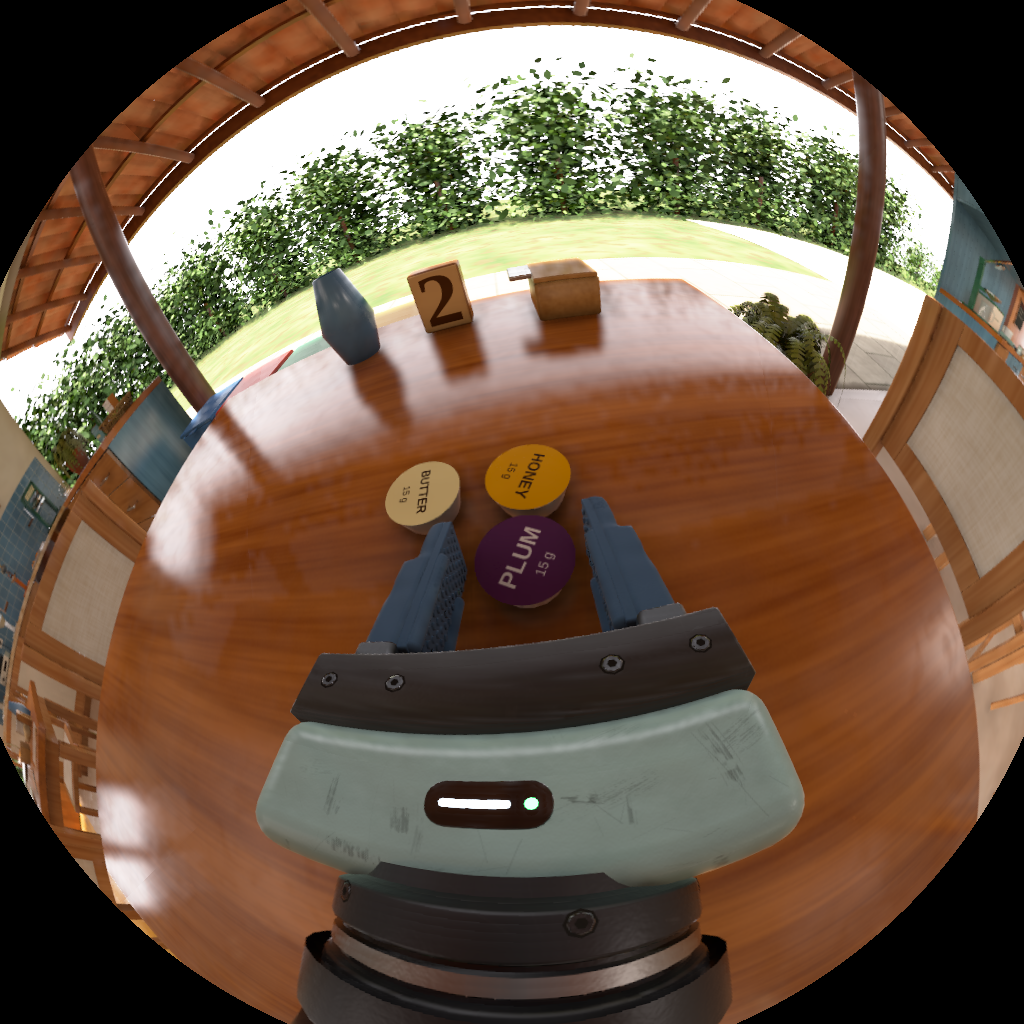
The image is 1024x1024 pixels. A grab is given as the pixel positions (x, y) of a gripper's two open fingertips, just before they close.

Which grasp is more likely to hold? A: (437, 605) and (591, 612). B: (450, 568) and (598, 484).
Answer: B

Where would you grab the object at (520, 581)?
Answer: [[475, 530], [587, 524]]

